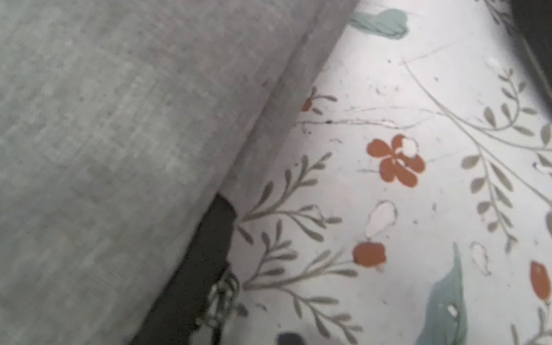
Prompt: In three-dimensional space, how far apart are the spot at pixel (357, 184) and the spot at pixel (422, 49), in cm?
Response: It's about 5.8cm.

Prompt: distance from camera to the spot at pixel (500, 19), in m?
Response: I'd say 0.170m.

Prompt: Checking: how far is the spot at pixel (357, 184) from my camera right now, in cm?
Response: The depth is 13.1cm.

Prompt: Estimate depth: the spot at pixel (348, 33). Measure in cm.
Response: That's 15.1cm.

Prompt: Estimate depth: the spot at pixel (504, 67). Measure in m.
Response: Depth: 0.162m.

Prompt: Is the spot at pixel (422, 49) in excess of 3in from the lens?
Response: Yes.

